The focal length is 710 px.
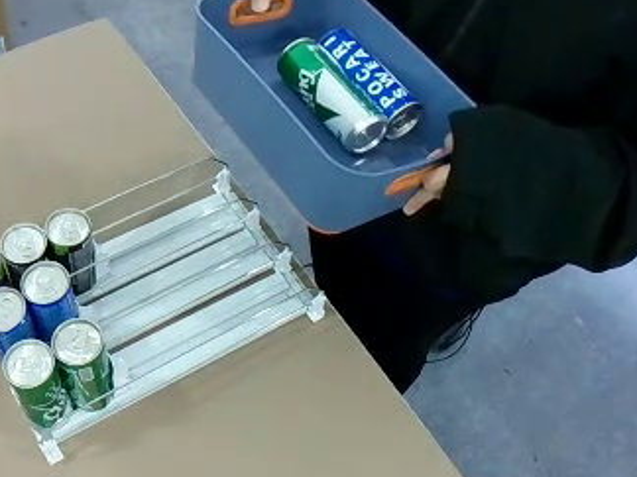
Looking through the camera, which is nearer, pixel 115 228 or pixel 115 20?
pixel 115 228

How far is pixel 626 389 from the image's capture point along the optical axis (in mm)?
1933

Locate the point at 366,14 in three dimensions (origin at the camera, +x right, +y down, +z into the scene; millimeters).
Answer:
(53, -247, 752)

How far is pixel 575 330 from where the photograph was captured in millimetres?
2020

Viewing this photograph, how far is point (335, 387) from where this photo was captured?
82.9 cm

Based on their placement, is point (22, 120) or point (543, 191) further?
point (22, 120)

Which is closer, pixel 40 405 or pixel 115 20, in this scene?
pixel 40 405

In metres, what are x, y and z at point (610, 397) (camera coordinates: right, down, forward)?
(0.855, 0.446, 1.907)

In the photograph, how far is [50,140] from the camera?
38.41 inches

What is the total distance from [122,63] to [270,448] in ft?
2.174

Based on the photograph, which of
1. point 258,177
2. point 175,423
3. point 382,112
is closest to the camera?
point 382,112

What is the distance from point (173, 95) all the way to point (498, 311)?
1225mm

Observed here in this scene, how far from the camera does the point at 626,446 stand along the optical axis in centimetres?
182.6

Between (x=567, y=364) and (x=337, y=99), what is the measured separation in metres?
1.513

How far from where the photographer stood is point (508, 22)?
2.258ft

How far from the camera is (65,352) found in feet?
2.137

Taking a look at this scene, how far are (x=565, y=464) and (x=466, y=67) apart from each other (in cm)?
139.6

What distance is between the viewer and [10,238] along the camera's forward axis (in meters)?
0.732

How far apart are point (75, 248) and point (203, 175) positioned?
0.268 meters

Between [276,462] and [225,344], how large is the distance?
15.5 centimetres

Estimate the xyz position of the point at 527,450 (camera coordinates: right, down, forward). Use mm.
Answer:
(565, 557, 1778)

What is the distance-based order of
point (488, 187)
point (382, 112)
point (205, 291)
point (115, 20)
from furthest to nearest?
1. point (115, 20)
2. point (205, 291)
3. point (382, 112)
4. point (488, 187)

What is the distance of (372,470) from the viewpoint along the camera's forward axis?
0.777 m
